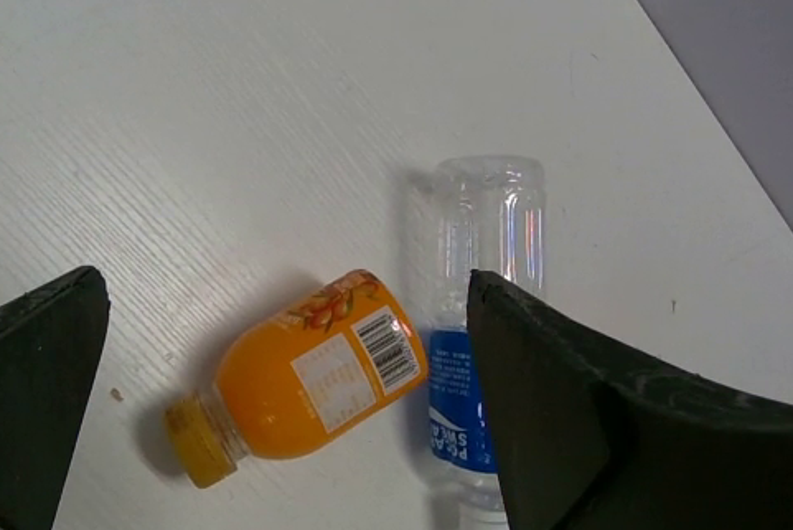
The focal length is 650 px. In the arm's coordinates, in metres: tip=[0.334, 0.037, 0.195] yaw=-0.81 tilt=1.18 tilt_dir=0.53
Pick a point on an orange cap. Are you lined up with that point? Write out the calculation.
Orange cap: pixel (208, 464)
Going straight down, the gripper lands at: (114, 323)
Error right in the picture ≈ 0.037 m
Error up in the picture ≈ -0.061 m
Picture right, in the arm's axes = (cos(yaw), sin(yaw)) = (cos(-0.81), sin(-0.81)) = (0.689, -0.724)
Picture up, in the arm's axes = (-sin(yaw), cos(yaw)) = (0.724, 0.689)
Move = error right × picture right + error up × picture up = 0.037 × (0.689, -0.724) + (-0.061) × (0.724, 0.689) = (-0.019, -0.069) m
New position = tip + move = (0.334, 0.037) + (-0.019, -0.069) = (0.315, -0.032) m
Distance to move = √((-0.019)² + (-0.069)²) = 0.072 m
Lined up (within 0.02 m)? 0.072 ≥ 0.02, so no
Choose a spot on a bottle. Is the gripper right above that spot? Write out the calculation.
Bottle: pixel (340, 354)
Going straight down, the gripper lands at: (114, 323)
Error right in the picture ≈ 0.081 m
Error up in the picture ≈ -0.015 m
Picture right, in the arm's axes = (cos(yaw), sin(yaw)) = (cos(-0.81), sin(-0.81)) = (0.689, -0.724)
Picture up, in the arm's axes = (-sin(yaw), cos(yaw)) = (0.724, 0.689)
Move = error right × picture right + error up × picture up = 0.081 × (0.689, -0.724) + (-0.015) × (0.724, 0.689) = (0.045, -0.069) m
New position = tip + move = (0.334, 0.037) + (0.045, -0.069) = (0.379, -0.032) m
Distance to move = √(0.045² + (-0.069)²) = 0.082 m
Lined up (within 0.02 m)? 0.082 ≥ 0.02, so no
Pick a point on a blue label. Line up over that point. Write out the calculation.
Blue label: pixel (460, 440)
Going straight down, the gripper lands at: (114, 323)
Error right in the picture ≈ 0.169 m
Error up in the picture ≈ -0.057 m
Picture right, in the arm's axes = (cos(yaw), sin(yaw)) = (cos(-0.81), sin(-0.81)) = (0.689, -0.724)
Picture up, in the arm's axes = (-sin(yaw), cos(yaw)) = (0.724, 0.689)
Move = error right × picture right + error up × picture up = 0.169 × (0.689, -0.724) + (-0.057) × (0.724, 0.689) = (0.075, -0.162) m
New position = tip + move = (0.334, 0.037) + (0.075, -0.162) = (0.409, -0.125) m
Distance to move = √(0.075² + (-0.162)²) = 0.179 m
Lined up already (within 0.02 m)? 0.179 ≥ 0.02, so no
